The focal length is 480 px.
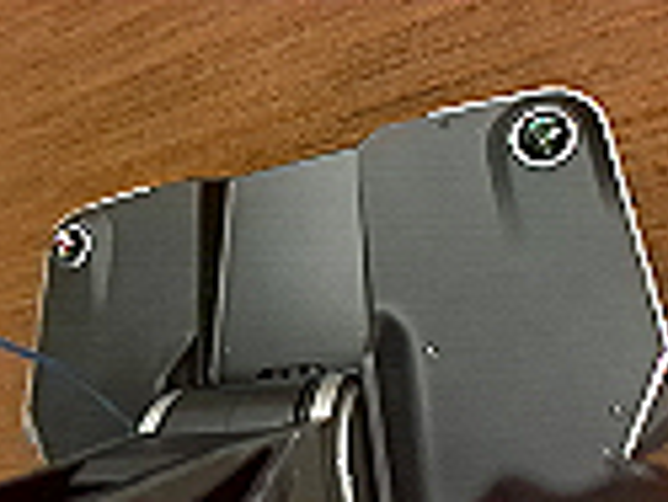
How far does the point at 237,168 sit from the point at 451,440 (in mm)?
575

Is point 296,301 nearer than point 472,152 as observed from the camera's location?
No

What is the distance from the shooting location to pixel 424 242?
0.43m

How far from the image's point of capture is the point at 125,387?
0.53 m

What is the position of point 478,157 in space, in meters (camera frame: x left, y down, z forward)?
(-0.133, -0.086, 0.436)

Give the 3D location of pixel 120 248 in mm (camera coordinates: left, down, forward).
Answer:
(247, -3, 585)

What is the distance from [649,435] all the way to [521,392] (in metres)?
0.10

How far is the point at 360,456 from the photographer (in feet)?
1.16

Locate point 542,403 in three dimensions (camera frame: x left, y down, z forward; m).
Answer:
(-0.169, 0.124, 0.379)

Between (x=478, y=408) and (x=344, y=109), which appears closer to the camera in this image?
(x=478, y=408)

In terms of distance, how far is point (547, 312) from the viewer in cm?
38.5

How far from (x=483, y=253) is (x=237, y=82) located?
595 mm

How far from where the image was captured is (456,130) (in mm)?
451

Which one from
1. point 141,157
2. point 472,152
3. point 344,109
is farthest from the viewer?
point 141,157

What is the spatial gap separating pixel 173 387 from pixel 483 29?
625mm

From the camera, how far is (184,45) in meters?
0.88

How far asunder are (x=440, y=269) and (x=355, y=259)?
98 mm

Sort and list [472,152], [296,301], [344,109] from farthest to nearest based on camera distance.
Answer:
[344,109] > [296,301] > [472,152]

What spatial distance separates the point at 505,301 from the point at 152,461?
28.3 centimetres

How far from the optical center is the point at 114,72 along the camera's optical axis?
0.94m

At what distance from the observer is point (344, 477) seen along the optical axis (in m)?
0.33

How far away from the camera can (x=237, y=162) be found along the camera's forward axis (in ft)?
2.70

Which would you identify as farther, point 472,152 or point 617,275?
point 472,152
